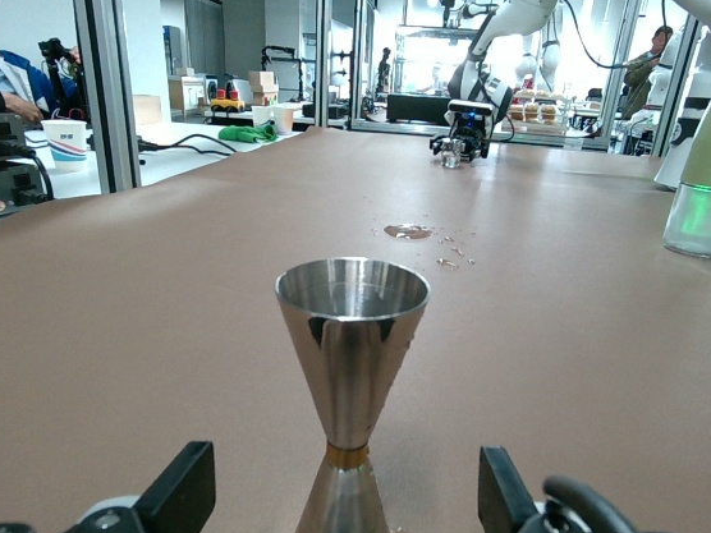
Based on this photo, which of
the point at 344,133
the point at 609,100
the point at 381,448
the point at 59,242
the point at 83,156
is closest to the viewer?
the point at 381,448

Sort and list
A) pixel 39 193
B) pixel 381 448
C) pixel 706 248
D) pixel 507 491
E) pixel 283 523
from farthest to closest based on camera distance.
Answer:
pixel 39 193 > pixel 706 248 > pixel 381 448 > pixel 283 523 > pixel 507 491

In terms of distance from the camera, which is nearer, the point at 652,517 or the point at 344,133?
the point at 652,517

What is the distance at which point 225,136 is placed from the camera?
4.864ft

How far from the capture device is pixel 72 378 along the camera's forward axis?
0.30 meters

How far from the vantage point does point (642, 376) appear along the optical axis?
330 millimetres

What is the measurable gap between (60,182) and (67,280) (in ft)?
1.65

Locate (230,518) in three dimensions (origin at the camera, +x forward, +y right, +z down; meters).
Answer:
(0.210, -0.053, 0.108)

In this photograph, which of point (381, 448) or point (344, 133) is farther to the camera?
point (344, 133)

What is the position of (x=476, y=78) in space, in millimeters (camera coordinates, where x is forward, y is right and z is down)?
(1327, 324, -502)

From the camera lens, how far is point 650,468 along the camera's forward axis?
0.24 m

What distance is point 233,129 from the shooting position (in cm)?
148.0

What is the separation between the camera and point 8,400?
27.9 centimetres

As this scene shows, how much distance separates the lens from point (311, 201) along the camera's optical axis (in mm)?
764

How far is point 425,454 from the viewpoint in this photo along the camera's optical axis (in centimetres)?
25.1

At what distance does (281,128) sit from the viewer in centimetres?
169.5

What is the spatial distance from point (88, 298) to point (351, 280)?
0.32 m

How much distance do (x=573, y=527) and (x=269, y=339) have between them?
27.8cm

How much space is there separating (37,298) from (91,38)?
0.38 meters

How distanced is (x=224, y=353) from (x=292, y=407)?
0.08m

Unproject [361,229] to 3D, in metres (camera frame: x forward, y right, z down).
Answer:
(0.635, 0.008, -0.047)

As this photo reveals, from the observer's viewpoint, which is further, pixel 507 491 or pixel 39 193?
pixel 39 193

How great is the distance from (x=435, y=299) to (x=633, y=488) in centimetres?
23.2
